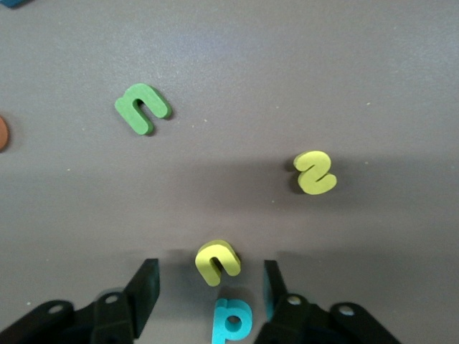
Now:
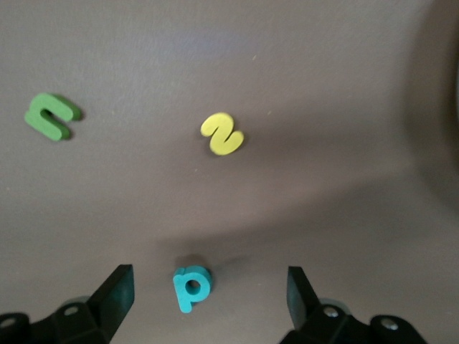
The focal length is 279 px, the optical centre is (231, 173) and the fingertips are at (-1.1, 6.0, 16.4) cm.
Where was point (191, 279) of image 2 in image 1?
[234, 314]
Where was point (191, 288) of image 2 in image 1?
[229, 324]
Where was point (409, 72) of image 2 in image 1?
out of view
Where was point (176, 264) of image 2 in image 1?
[220, 293]
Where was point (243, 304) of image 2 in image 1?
out of view
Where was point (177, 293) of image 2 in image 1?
[214, 325]
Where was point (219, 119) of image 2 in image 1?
[317, 157]
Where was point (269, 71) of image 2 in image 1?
[380, 121]
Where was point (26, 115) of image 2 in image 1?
[118, 101]
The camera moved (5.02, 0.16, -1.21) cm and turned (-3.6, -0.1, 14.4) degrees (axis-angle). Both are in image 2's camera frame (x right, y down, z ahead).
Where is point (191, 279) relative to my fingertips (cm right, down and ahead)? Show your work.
Match in image 1: (234, 314)
Lens distortion: small
Corrected for the turn = (234, 314) rotated by (3.6, 0.1, -14.4) degrees = (266, 288)
Shift in x = 266 − 191 = 75 px
Pixels from centre = 266 − 231 = 35 px
Depth = (focal length × move right − pixels from centre × move ahead) ÷ shift = (279 × 5.02 − 35 × (-1.21)) ÷ 75 = (1400.58 − (-42.35)) ÷ 75 = 1442.93 ÷ 75 = 19.2 cm
Right of the camera = (x − centre x) × depth ÷ focal length = (191 − 231) × 19.2 ÷ 279 = -2.8 cm
Down from the camera = (y − centre y) × depth ÷ focal length = (279 − 173) × 19.2 ÷ 279 = 7.3 cm
Offset = (right, down, depth) − fingertips = (-2.8, 7.3, 19.2) − (-1.1, 6.0, 16.4) = (-1.7, 1.3, 2.8) cm
If I closed now, would that point be between the fingertips? no
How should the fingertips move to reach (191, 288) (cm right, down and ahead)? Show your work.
Match in image 1: (229, 324)
Lens distortion: small
Corrected for the turn = (229, 324) rotated by (3.6, 0.1, -14.4) degrees = (264, 298)
Shift in x = 264 − 191 = 73 px
Pixels from centre = 264 − 231 = 33 px
Depth = (focal length × move right − pixels from centre × move ahead) ÷ shift = (279 × 5.02 − 33 × (-1.21)) ÷ 73 = (1400.58 − (-39.93)) ÷ 73 = 1440.51 ÷ 73 = 19.7 cm
Right of the camera ≈ -2.8 cm
Down from the camera ≈ 8.3 cm
Offset = (right, down, depth) − fingertips = (-2.8, 8.3, 19.7) − (-1.1, 6.0, 16.4) = (-1.7, 2.3, 3.3) cm
If I closed now, would that point be between the fingertips? no
